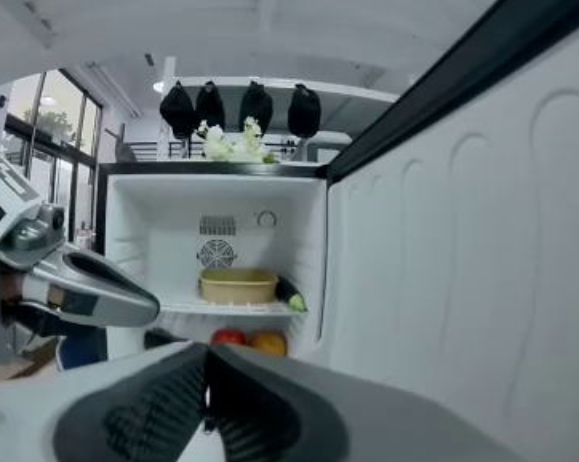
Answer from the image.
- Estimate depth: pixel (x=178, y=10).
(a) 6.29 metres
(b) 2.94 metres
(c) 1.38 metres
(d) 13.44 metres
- (c)
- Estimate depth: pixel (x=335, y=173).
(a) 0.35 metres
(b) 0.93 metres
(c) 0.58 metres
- (a)
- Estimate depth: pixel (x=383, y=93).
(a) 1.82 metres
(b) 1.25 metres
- (b)
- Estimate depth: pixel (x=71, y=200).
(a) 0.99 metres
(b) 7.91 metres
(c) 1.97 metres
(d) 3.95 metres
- (d)
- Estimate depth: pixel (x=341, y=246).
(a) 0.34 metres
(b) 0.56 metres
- (a)
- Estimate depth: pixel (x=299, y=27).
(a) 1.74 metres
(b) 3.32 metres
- (a)
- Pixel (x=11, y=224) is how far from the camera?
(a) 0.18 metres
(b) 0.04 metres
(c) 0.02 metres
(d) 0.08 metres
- (d)
